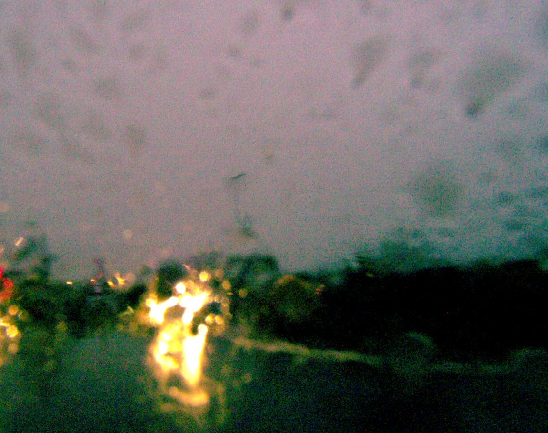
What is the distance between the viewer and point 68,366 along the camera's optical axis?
8.53 meters

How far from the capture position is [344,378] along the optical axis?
7.72 metres

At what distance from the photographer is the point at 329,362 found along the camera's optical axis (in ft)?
27.4

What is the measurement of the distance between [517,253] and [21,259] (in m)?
25.6

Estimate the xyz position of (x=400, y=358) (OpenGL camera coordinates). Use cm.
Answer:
(238, -277, -880)

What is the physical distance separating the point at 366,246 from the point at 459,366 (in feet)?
9.88

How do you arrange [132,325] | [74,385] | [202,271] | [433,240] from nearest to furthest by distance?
[74,385]
[433,240]
[132,325]
[202,271]

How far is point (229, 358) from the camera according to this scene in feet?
31.6

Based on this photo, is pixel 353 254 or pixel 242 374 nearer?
pixel 242 374

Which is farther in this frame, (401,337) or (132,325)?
(132,325)

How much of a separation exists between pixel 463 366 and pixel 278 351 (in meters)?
3.57

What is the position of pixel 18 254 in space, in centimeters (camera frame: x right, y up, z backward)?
(-1592, -207, -2447)

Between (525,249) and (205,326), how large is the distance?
10277 millimetres

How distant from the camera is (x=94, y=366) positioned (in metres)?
8.40

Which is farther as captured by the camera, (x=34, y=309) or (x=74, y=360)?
(x=34, y=309)

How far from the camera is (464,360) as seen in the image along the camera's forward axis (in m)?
8.48

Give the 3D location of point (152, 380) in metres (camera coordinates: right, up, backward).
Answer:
(-2.15, -2.86, -7.09)

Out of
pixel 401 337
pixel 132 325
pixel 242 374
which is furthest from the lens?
pixel 132 325

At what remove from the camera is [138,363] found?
28.6ft

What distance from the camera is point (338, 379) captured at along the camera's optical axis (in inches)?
299

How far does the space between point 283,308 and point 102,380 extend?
6.43 metres

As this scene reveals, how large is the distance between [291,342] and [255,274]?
45.9m

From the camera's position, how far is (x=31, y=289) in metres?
24.4
